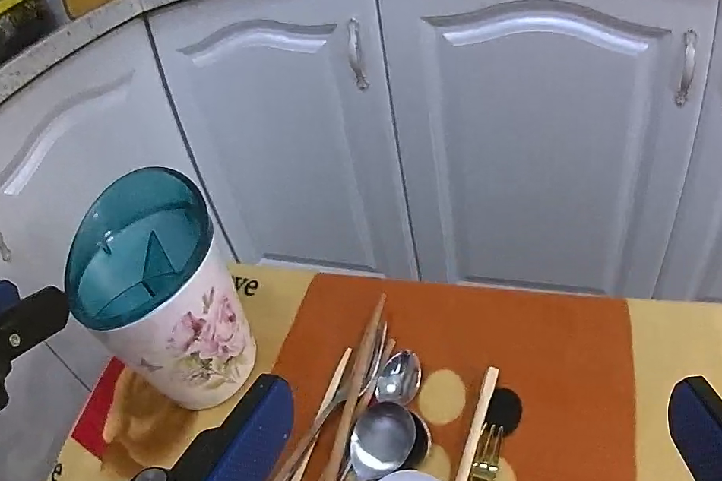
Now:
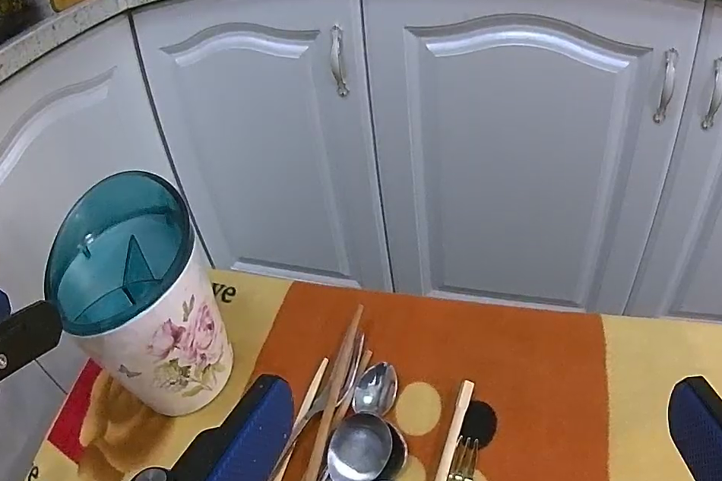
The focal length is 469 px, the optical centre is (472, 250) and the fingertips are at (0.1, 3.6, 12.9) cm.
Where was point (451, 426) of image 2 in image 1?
[475, 414]
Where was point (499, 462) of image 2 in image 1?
[524, 450]
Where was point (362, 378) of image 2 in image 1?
[385, 367]
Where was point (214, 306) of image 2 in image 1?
[235, 299]
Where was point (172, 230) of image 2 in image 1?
[191, 224]
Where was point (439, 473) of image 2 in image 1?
[463, 461]
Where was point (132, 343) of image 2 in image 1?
[153, 336]
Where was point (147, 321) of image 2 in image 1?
[167, 314]
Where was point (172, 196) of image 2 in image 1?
[191, 191]
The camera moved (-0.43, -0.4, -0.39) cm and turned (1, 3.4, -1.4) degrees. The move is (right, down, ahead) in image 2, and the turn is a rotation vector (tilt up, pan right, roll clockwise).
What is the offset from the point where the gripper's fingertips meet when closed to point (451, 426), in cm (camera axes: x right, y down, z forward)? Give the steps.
In image 1: (475, 414)
Lens distortion: small
With the camera's turn undone = (475, 414) rotated by (-1, -3.4, 1.4) degrees = (443, 423)
Shift in x = 443 - 451 = -8 px, too small to triangulate
Depth ~ 28.0 cm
Right of the camera ~ -1.3 cm
Down from the camera ~ 11.0 cm
Offset = (right, down, depth) - fingertips = (-1.3, 11.0, 28.0) - (0.1, 3.6, 12.9) = (-1.4, 7.4, 15.1) cm
Between the fingers? no
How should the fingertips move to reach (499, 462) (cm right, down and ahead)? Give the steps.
In image 1: (524, 450)
Lens distortion: too large to triangulate
Depth ~ 27.3 cm
Right of the camera ~ 1.7 cm
Down from the camera ~ 13.3 cm
Offset = (right, down, depth) - fingertips = (1.7, 13.3, 27.3) - (0.1, 3.6, 12.9) = (1.6, 9.7, 14.4) cm
Between the fingers? no
